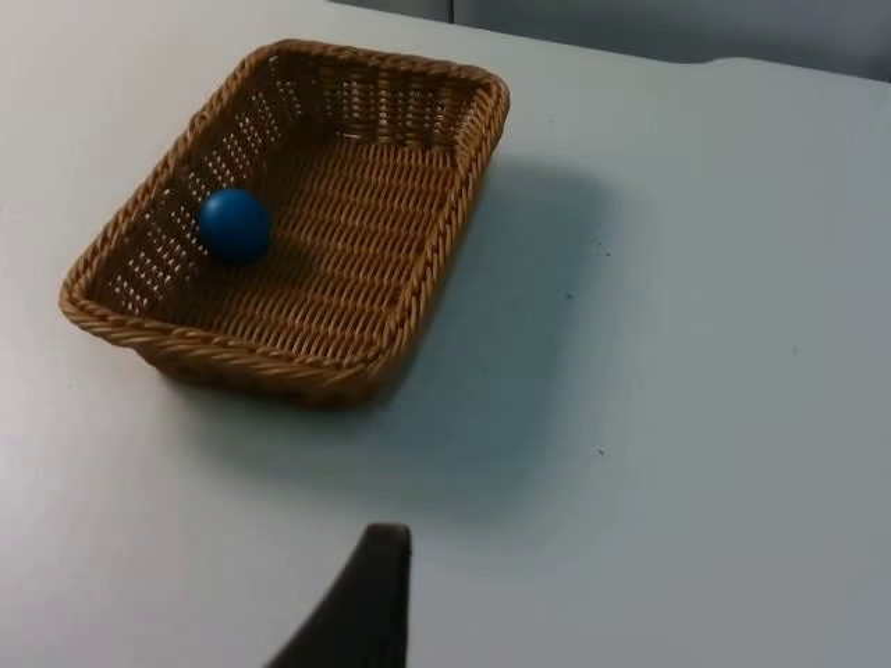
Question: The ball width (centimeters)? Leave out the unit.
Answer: 4.1

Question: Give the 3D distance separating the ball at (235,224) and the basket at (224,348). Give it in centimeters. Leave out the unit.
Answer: 11.9

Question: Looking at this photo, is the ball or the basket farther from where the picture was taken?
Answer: ball

